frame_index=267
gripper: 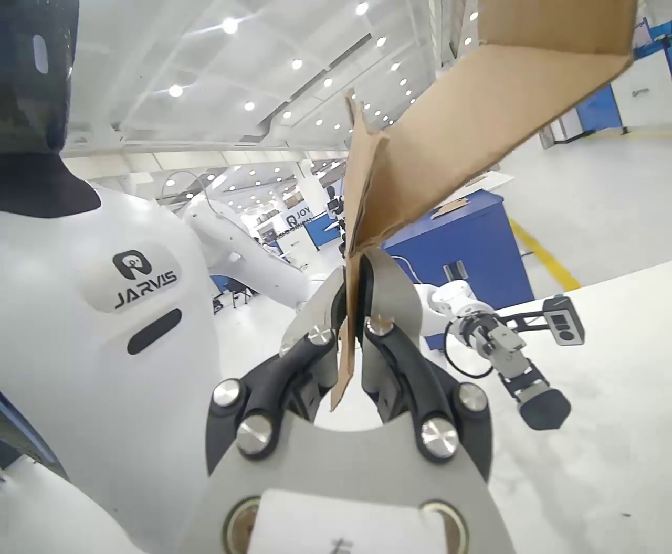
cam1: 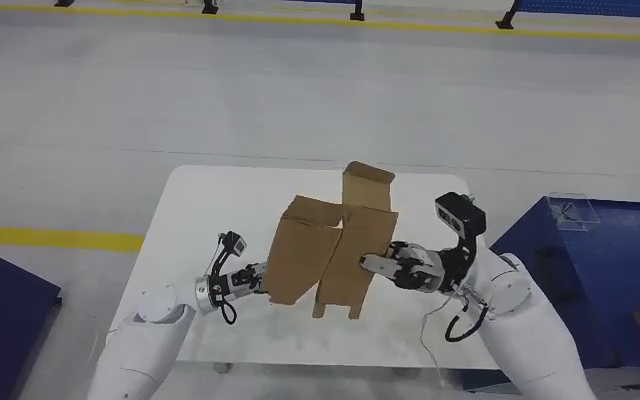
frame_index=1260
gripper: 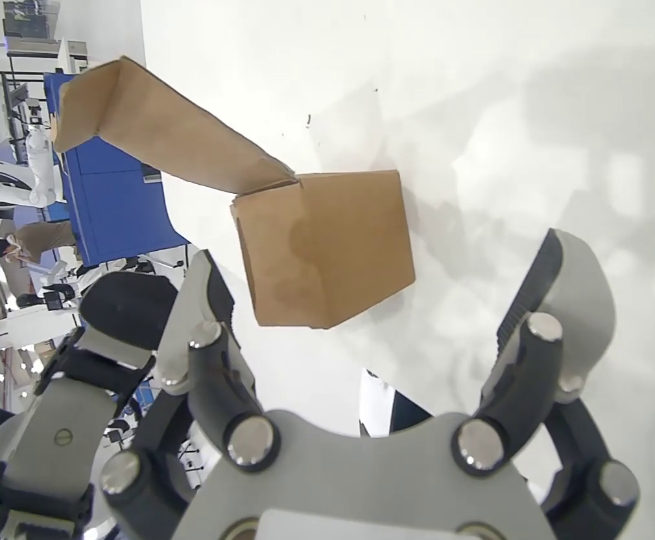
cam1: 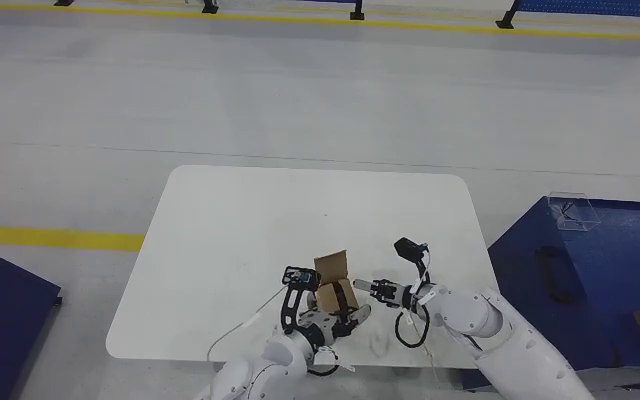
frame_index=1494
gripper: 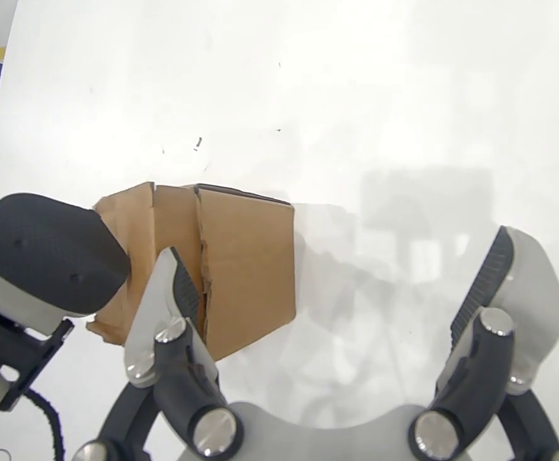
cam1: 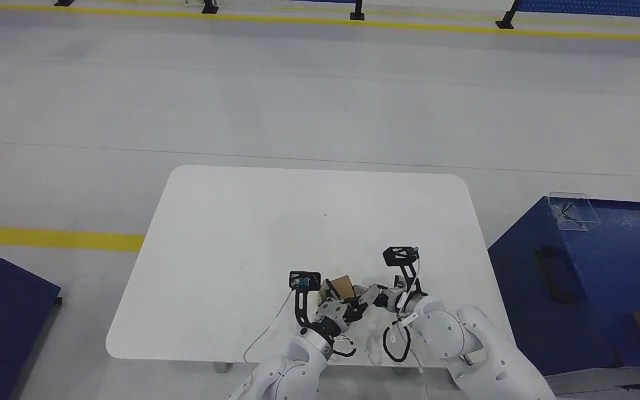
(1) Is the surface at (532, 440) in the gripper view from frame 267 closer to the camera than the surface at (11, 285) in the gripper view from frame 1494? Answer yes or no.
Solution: No
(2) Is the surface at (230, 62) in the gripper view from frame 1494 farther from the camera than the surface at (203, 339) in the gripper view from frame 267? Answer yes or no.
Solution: No
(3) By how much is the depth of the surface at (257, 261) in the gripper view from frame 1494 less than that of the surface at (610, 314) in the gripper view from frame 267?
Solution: 35.3 centimetres
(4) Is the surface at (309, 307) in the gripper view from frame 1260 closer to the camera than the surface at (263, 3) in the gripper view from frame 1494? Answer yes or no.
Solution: Yes
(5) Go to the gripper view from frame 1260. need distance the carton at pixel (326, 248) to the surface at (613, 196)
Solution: About 13.1 centimetres
